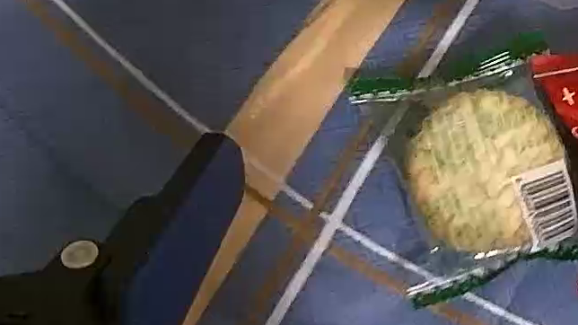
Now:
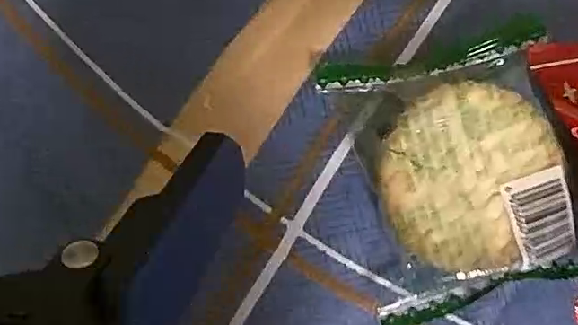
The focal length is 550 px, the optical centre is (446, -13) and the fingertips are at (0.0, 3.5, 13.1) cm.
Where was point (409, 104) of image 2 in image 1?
[432, 109]
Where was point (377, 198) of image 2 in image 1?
[406, 193]
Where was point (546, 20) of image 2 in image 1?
[546, 35]
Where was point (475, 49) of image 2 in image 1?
[487, 62]
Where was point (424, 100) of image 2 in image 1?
[445, 105]
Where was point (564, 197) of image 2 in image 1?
[566, 187]
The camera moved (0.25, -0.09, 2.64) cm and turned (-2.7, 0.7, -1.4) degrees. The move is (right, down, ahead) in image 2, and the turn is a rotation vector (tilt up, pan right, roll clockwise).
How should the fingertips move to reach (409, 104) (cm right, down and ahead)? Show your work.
Match in image 1: (432, 109)
Lens distortion: small
Without the rotation = (432, 109) rotated by (2.7, -0.7, 1.4) degrees = (423, 82)
Disparity in y = 82 - 104 = -22 px
Pixels from centre = 82 - (-13) = 95 px
Depth = (focal length × move down - pixels from centre × move ahead) / disparity = (550 × (-0.09) - 95 × 2.64) / (-22) = (-49.5 - 250.8) / (-22) = -300.3 / (-22) = 13.7 cm
Right of the camera = (x - centre x) × depth / focal length = (409 - 446) × 13.7 / 550 = -0.9 cm
Down from the camera = (y - centre y) × depth / focal length = (104 - (-13)) × 13.7 / 550 = 2.9 cm
Offset = (right, down, depth) - fingertips = (-0.9, 2.9, 13.7) - (0.0, 3.5, 13.1) = (-0.9, -0.6, 0.6) cm
Is that point where the fingertips would close? maybe
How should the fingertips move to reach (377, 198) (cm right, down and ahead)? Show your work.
Match in image 1: (406, 193)
Lens distortion: large, but it has little effect on this depth
Without the rotation = (406, 193) rotated by (2.7, -0.7, 1.4) degrees = (395, 163)
Disparity in y = 163 - 198 = -35 px
Pixels from centre = 163 - (-13) = 176 px
Depth = (focal length × move down - pixels from centre × move ahead) / disparity = (550 × (-0.09) - 176 × 2.64) / (-35) = (-49.5 - 464.64) / (-35) = -514.14 / (-35) = 14.7 cm
Right of the camera ≈ -2.0 cm
Down from the camera ≈ 6.0 cm
Offset = (right, down, depth) - fingertips = (-2.0, 6.0, 14.7) - (0.0, 3.5, 13.1) = (-2.0, 2.5, 1.6) cm
Is that point where the fingertips would close? no
